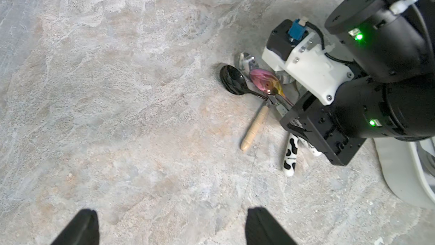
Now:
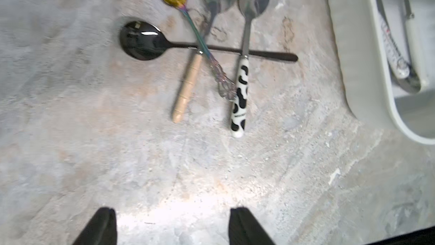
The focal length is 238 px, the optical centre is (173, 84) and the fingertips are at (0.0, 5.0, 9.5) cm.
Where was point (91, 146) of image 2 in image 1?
[180, 164]
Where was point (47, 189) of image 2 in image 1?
[142, 190]
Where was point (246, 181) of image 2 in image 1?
[298, 226]
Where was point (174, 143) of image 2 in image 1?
[241, 178]
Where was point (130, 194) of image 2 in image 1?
[203, 211]
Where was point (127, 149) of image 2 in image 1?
[205, 174]
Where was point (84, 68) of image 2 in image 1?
[183, 107]
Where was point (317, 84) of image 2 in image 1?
[357, 158]
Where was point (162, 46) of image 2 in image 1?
[245, 89]
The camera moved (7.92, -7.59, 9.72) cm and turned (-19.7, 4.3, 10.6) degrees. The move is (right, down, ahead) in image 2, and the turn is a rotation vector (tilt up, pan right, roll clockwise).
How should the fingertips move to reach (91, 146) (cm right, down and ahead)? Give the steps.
In image 1: (180, 164)
Lens distortion: small
Corrected for the turn = (180, 164) rotated by (19.7, -4.3, -10.6) degrees = (169, 79)
Disparity in x = 169 - 91 = 78 px
Pixels from centre = 169 - 173 = -4 px
Depth = (focal length * move right - pixels from centre * move ahead) / disparity = (238 * 7.92 - (-4) * 9.72) / 78 = (1884.96 - (-38.88)) / 78 = 1923.84 / 78 = 24.7 cm
Right of the camera ~ -8.4 cm
Down from the camera ~ 5.9 cm
From the fingertips = (right, down, depth) - fingertips = (-8.4, 5.9, 24.7) - (0.0, 5.0, 9.5) = (-8.4, 0.9, 15.2) cm
Between the fingers? no
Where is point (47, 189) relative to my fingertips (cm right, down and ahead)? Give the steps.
In image 1: (142, 190)
Lens distortion: small
Corrected for the turn = (142, 190) rotated by (19.7, -4.3, -10.6) degrees = (138, 108)
Disparity in x = 138 - 47 = 91 px
Pixels from centre = 138 - 173 = -35 px
Depth = (focal length * move right - pixels from centre * move ahead) / disparity = (238 * 7.92 - (-35) * 9.72) / 91 = (1884.96 - (-340.2)) / 91 = 2225.16 / 91 = 24.5 cm
Right of the camera ~ -13.0 cm
Down from the camera ~ 10.1 cm
From the fingertips = (right, down, depth) - fingertips = (-13.0, 10.1, 24.5) - (0.0, 5.0, 9.5) = (-13.0, 5.1, 15.0) cm
Between the fingers? no
